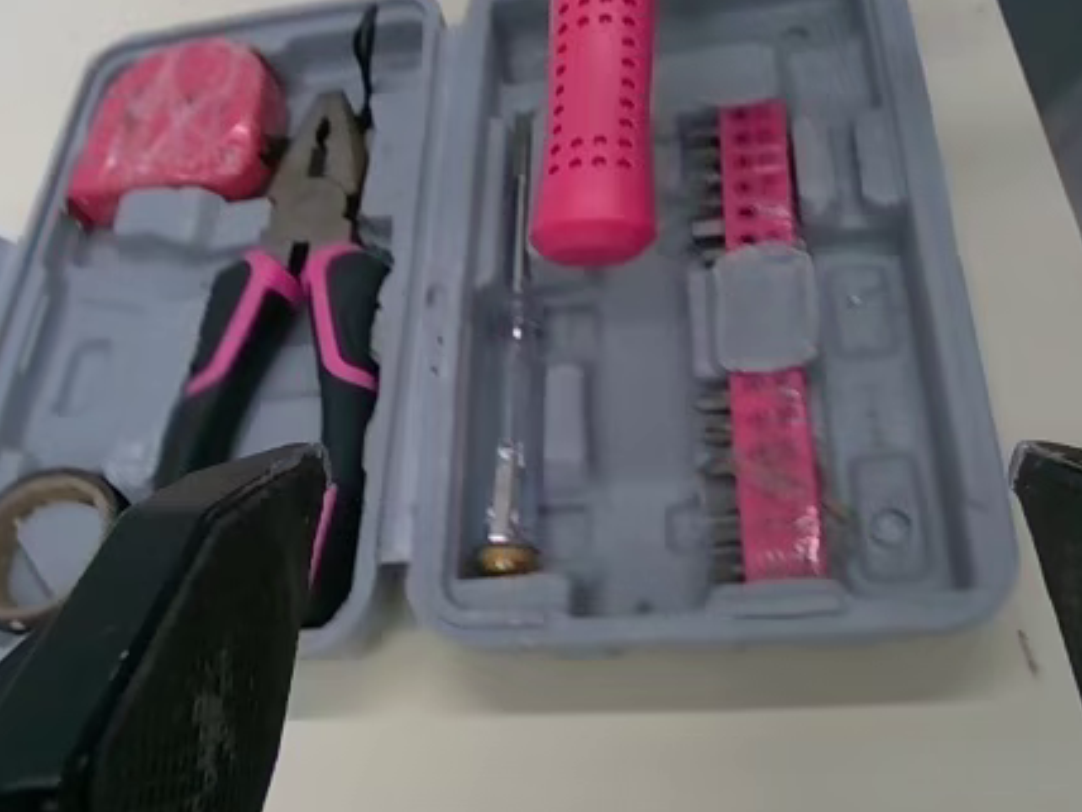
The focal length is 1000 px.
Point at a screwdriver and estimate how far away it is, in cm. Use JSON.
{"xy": [597, 206], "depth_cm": 17.8}
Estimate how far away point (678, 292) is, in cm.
23.7
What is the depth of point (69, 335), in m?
0.27
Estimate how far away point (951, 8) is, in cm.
27.3
